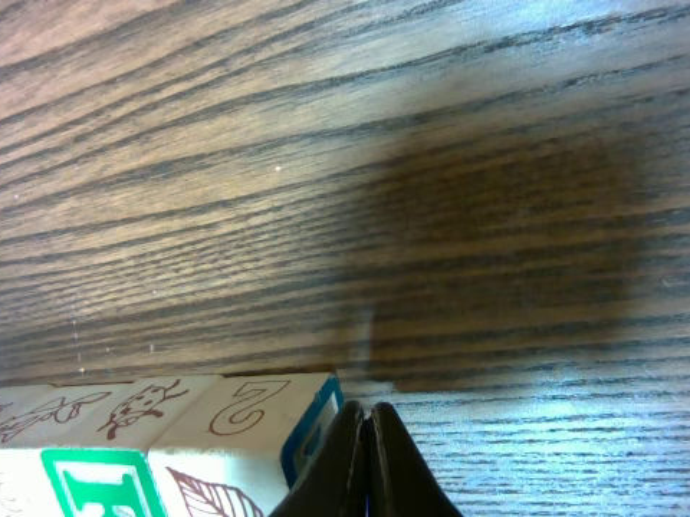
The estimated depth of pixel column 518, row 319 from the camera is 0.093 meters.
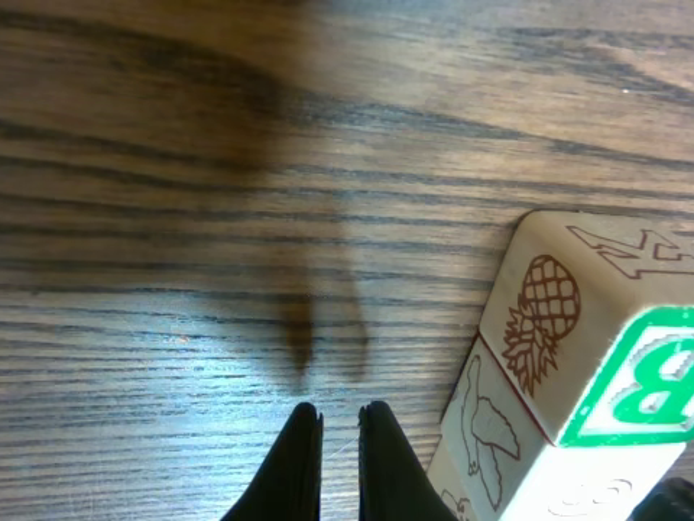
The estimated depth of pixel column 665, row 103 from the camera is 0.082 meters.
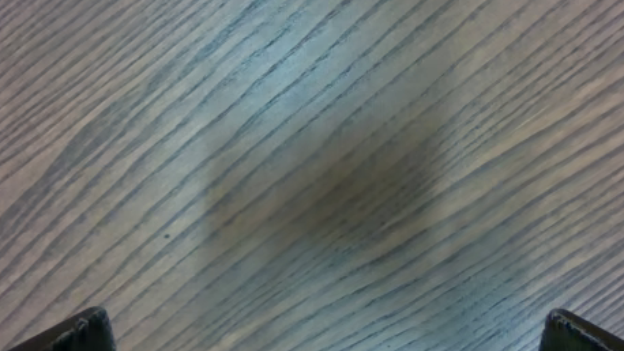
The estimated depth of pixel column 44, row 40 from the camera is 0.200 meters.
